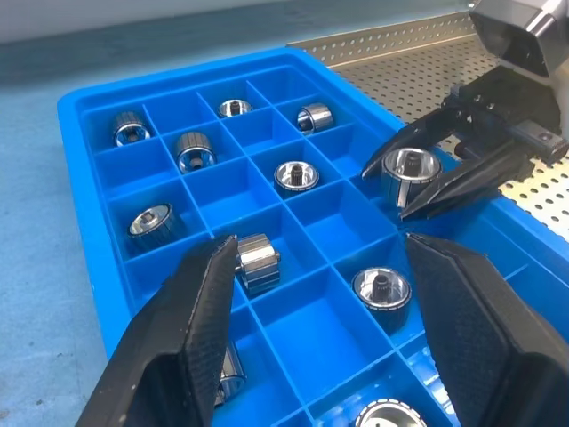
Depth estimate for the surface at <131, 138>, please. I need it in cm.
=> 29.6
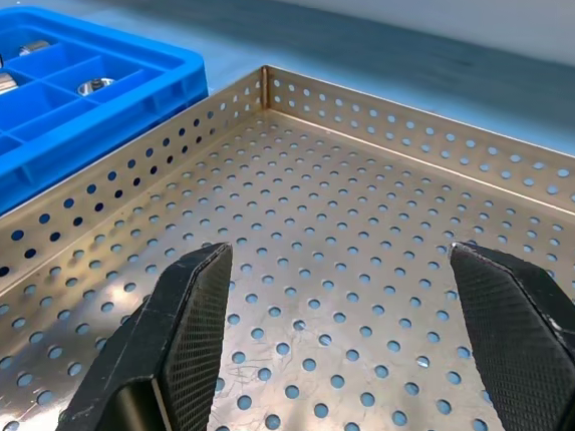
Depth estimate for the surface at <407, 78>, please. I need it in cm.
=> 37.7
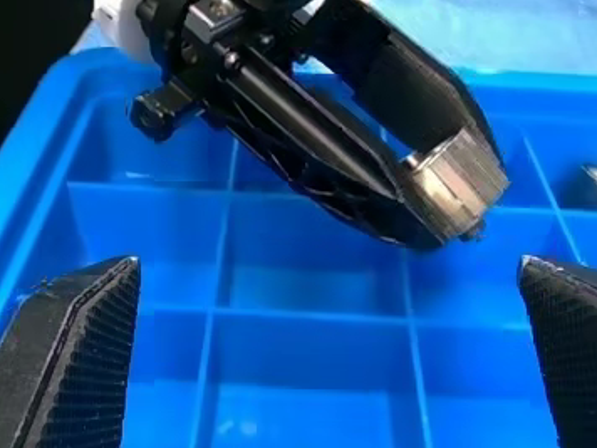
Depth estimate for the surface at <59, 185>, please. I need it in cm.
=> 20.1
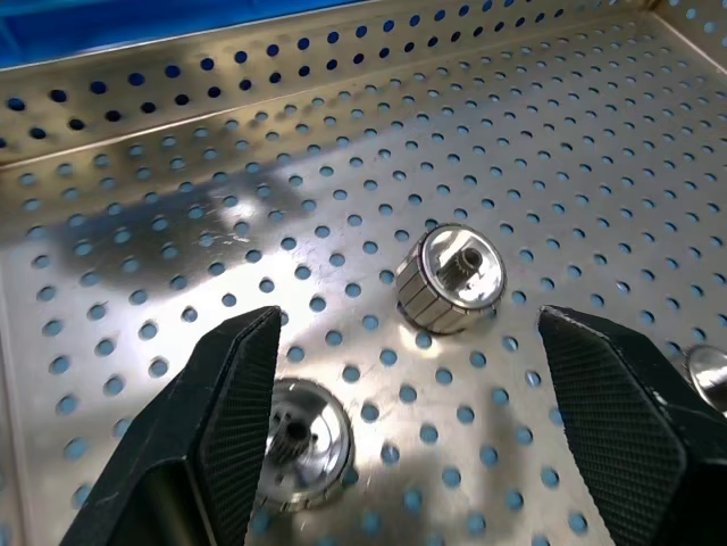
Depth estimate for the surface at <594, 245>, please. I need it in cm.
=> 19.5
